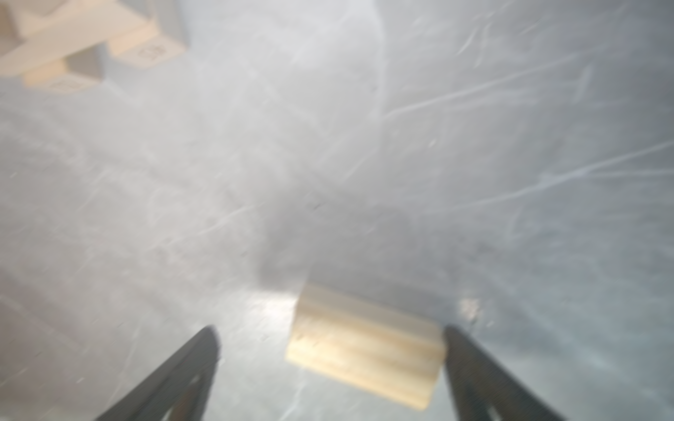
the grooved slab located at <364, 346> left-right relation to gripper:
right
